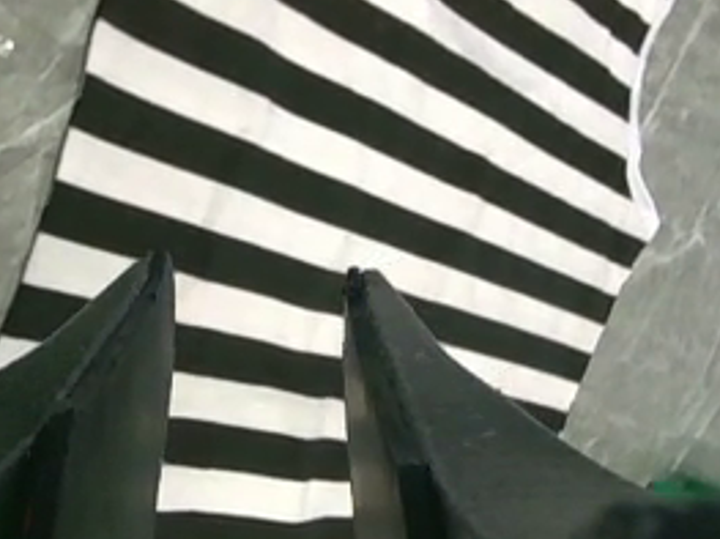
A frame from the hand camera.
how much deeper in the frame is the spot at pixel (135, 61) than the spot at pixel (75, 409)
(A) 17.6 in
(B) 11.2 in
-> B
the camera and the spot at pixel (513, 398) more than 40 in apart?
(A) No
(B) Yes
-> A
Depth order question: does the spot at pixel (641, 398) come after the spot at pixel (540, 378) going away from the camera?
(A) No
(B) Yes
-> B
In this picture, how far from the camera is the spot at pixel (42, 231)?
(A) 14.5 in
(B) 27.8 in
-> A
Give me the depth of the spot at pixel (513, 4).
(A) 9.8 in
(B) 20.7 in
(C) 4.7 in
-> B
Kindly provide the distance between the spot at pixel (513, 4) and the spot at pixel (135, 61).
(A) 8.8 in
(B) 4.2 in
-> A
Find the distance between the spot at pixel (641, 398) and the spot at pixel (513, 398).
(A) 6.3 in
(B) 12.5 in
-> A
